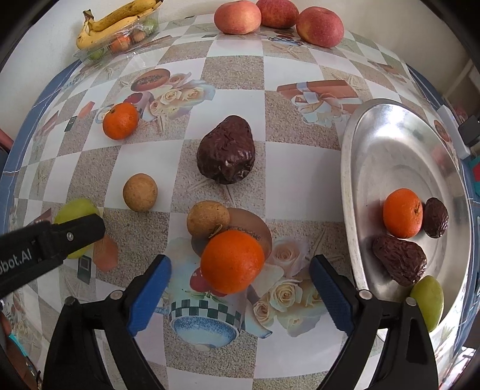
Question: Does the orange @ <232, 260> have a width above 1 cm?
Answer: Yes.

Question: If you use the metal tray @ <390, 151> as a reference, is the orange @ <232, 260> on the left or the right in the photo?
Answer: Left.

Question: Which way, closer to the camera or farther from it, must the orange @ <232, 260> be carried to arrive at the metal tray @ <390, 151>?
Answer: Farther.

